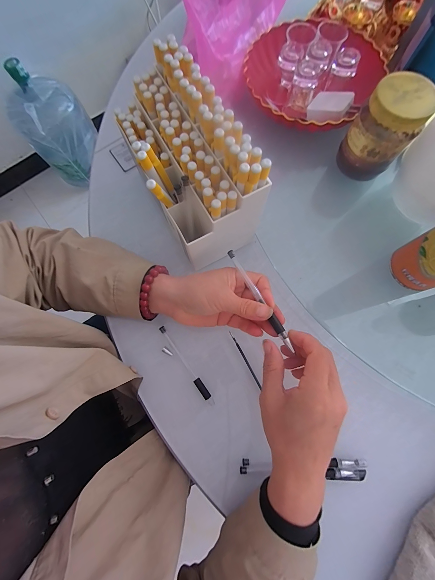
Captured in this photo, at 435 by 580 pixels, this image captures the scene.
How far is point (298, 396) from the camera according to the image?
0.209 m

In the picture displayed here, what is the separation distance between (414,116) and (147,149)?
0.956 ft

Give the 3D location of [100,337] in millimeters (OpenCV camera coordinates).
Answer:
(-147, 60, 311)

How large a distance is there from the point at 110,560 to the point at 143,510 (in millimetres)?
50

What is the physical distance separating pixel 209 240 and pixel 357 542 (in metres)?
0.388

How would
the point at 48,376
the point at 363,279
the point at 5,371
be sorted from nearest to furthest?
1. the point at 5,371
2. the point at 48,376
3. the point at 363,279

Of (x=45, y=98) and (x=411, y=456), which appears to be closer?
(x=411, y=456)

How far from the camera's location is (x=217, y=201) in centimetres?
24.3

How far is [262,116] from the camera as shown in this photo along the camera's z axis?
37.6 centimetres

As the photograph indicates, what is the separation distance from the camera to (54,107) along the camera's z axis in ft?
3.035

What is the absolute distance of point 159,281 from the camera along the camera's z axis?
11.03 inches

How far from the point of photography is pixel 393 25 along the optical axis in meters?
0.401

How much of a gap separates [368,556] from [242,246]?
40.2 centimetres

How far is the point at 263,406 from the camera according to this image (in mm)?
234

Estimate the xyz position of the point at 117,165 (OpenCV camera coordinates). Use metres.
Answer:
(-0.171, -0.212, 0.419)

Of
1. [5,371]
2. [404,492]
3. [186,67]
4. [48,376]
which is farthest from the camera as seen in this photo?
[404,492]

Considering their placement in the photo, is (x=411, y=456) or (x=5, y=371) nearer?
(x=5, y=371)

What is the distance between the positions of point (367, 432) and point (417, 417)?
66 mm

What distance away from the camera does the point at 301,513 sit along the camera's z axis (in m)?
0.212

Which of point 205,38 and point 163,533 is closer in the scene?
point 163,533

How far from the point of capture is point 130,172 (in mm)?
410

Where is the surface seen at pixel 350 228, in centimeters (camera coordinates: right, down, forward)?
(24.5, -11.2, 45.3)

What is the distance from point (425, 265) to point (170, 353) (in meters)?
0.323
